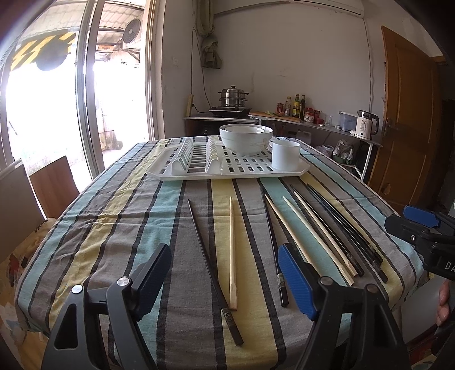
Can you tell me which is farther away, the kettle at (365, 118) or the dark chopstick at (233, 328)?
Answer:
the kettle
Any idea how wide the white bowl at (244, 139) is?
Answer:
about 0.134 m
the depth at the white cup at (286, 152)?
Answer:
about 0.367 m
